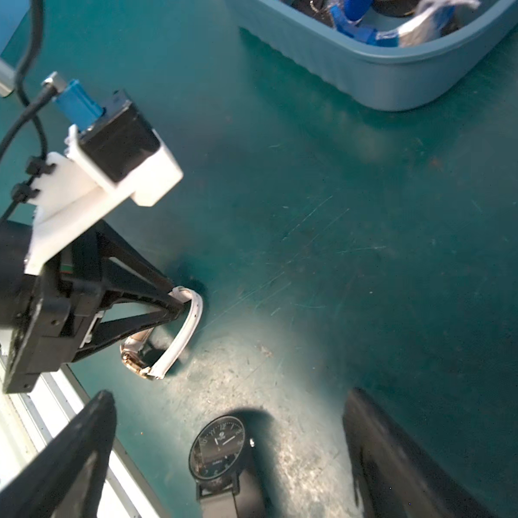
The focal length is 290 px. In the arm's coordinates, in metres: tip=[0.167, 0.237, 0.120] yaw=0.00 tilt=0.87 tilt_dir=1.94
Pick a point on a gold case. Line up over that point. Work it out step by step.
Gold case: pixel (135, 358)
Where the gripper would land: (294, 387)
Gap right in the picture ≈ -0.118 m
Gap up in the picture ≈ 0.015 m
Picture right, in the arm's axes = (cos(yaw), sin(yaw)) = (cos(0.00), sin(0.00)) = (1.000, 0.000)
Picture up, in the arm's axes = (-sin(yaw), cos(yaw)) = (0.000, 1.000)
Move = gap right × picture right + gap up × picture up = -0.118 × (1.000, 0.000) + 0.015 × (0.000, 1.000) = (-0.118, 0.015) m
New position = tip + move = (0.167, 0.237) + (-0.118, 0.015) = (0.049, 0.252) m
Length of the move = √((-0.118)² + 0.015²) = 0.119 m
Lined up before the move (within 0.02 m)? 0.119 ≥ 0.02, so no
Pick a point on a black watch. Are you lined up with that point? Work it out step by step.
Black watch: pixel (218, 443)
Where the gripper would land: (294, 387)
Gap right in the picture ≈ -0.043 m
Gap up in the picture ≈ -0.030 m
Picture right, in the arm's axes = (cos(yaw), sin(yaw)) = (cos(0.00), sin(0.00)) = (1.000, 0.000)
Picture up, in the arm's axes = (-sin(yaw), cos(yaw)) = (0.000, 1.000)
Move = gap right × picture right + gap up × picture up = -0.043 × (1.000, 0.000) + (-0.030) × (0.000, 1.000) = (-0.043, -0.030) m
New position = tip + move = (0.167, 0.237) + (-0.043, -0.030) = (0.124, 0.207) m
Length of the move = √((-0.043)² + (-0.030)²) = 0.052 m
Lined up (within 0.02 m)? 0.052 ≥ 0.02, so no
